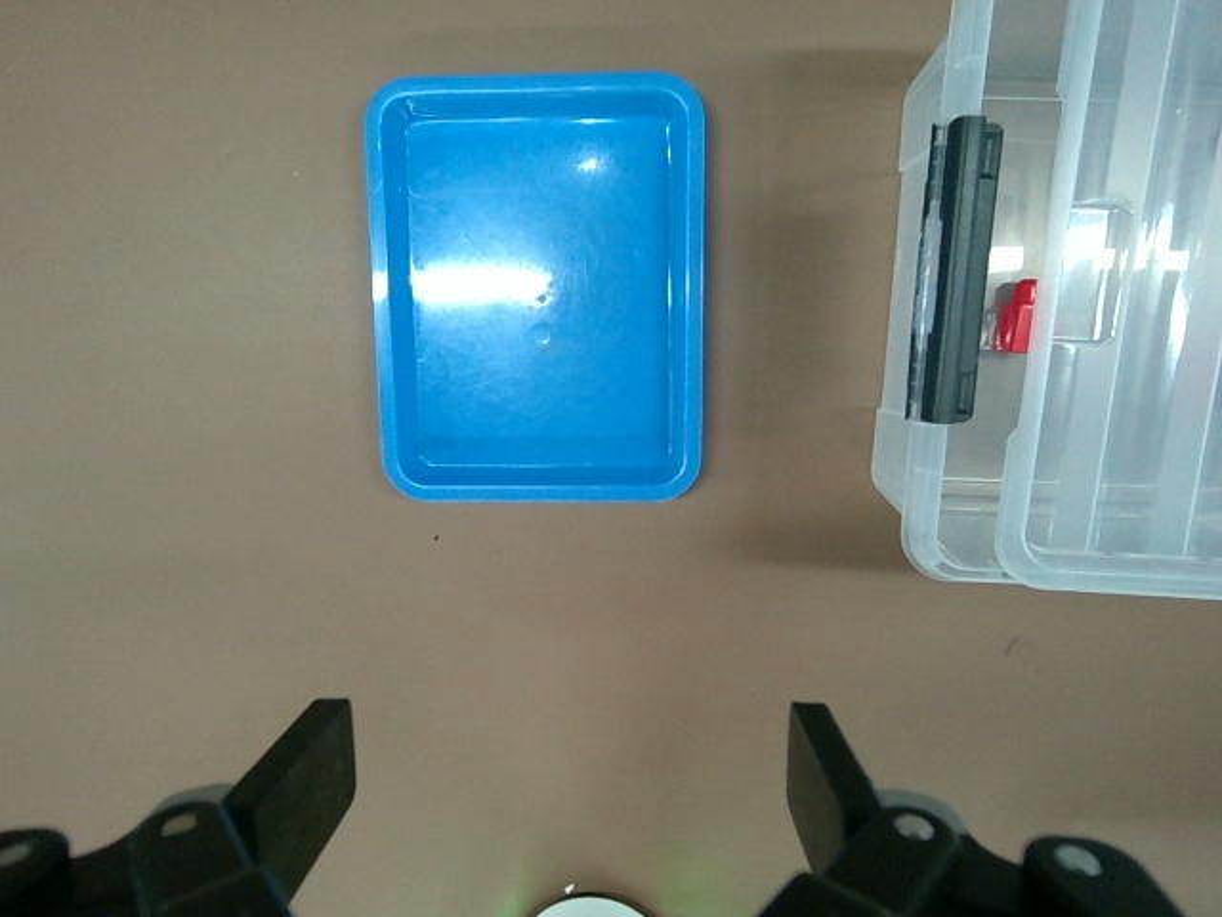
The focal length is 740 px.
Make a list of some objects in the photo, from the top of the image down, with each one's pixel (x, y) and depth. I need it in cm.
blue plastic tray: [539, 241], 60.6 cm
red plastic object: [1014, 325], 57.6 cm

